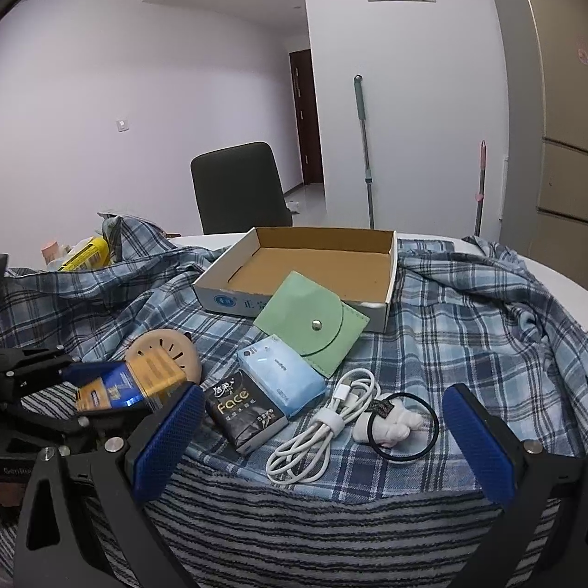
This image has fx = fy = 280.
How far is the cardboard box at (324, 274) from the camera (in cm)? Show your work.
True size ≈ 25.1 cm
Edge pixels: (215, 261), (393, 283)
Size in pixels = √((393 − 215)² + (283 − 261)²) = 179 px
Distance from the camera = focal length × true size ÷ size in pixels = 280 × 25.1 ÷ 179 = 39.3 cm
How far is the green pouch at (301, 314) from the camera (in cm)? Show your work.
True size ≈ 9.4 cm
Edge pixels: (274, 294), (349, 349)
Size in pixels = √((349 − 274)² + (349 − 294)²) = 93 px
Distance from the camera = focal length × true size ÷ size in pixels = 280 × 9.4 ÷ 93 = 28.3 cm
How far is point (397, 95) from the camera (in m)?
1.04
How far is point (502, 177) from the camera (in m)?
1.08
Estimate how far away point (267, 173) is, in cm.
109.2
